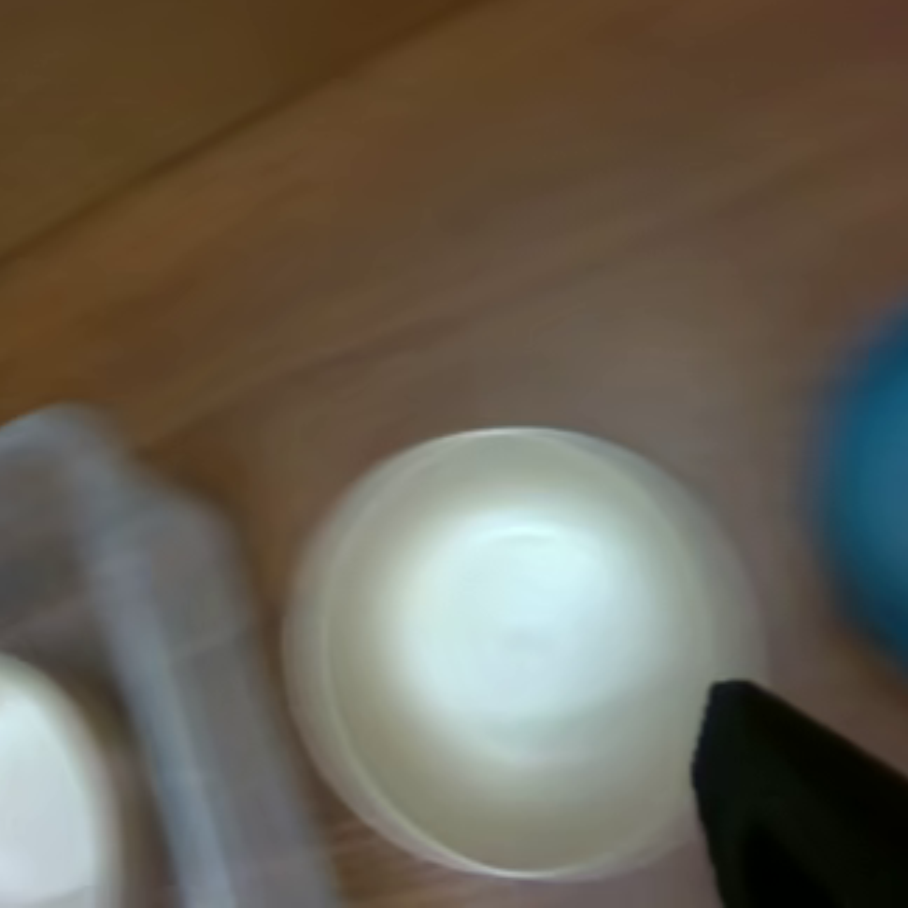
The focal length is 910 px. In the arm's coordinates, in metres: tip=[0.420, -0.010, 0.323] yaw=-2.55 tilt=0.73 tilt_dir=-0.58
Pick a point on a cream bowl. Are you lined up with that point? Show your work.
Cream bowl: pixel (519, 617)
Going straight down, the gripper lands at: (572, 646)
Gap right in the picture ≈ -0.023 m
Gap up in the picture ≈ 0.013 m
Picture right, in the arm's axes = (cos(yaw), sin(yaw)) = (cos(-2.55), sin(-2.55)) = (-0.830, -0.558)
Picture up, in the arm's axes = (-sin(yaw), cos(yaw)) = (0.558, -0.830)
Move = gap right × picture right + gap up × picture up = -0.023 × (-0.830, -0.558) + 0.013 × (0.558, -0.830) = (0.026, 0.002) m
New position = tip + move = (0.420, -0.010) + (0.026, 0.002) = (0.446, -0.008) m
Distance to move = √(0.026² + 0.002²) = 0.026 m
Lined up (within 0.02 m)? 0.026 ≥ 0.02, so no
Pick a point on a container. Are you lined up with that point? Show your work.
Container: pixel (35, 553)
Going straight down, the gripper lands at: (572, 646)
Gap right in the picture ≈ -0.261 m
Gap up in the picture ≈ 0.042 m
Picture right, in the arm's axes = (cos(yaw), sin(yaw)) = (cos(-2.55), sin(-2.55)) = (-0.830, -0.558)
Picture up, in the arm's axes = (-sin(yaw), cos(yaw)) = (0.558, -0.830)
Move = gap right × picture right + gap up × picture up = -0.261 × (-0.830, -0.558) + 0.042 × (0.558, -0.830) = (0.240, 0.111) m
New position = tip + move = (0.420, -0.010) + (0.240, 0.111) = (0.660, 0.101) m
Distance to move = √(0.240² + 0.111²) = 0.264 m
Lined up (within 0.02 m)? 0.264 ≥ 0.02, so no
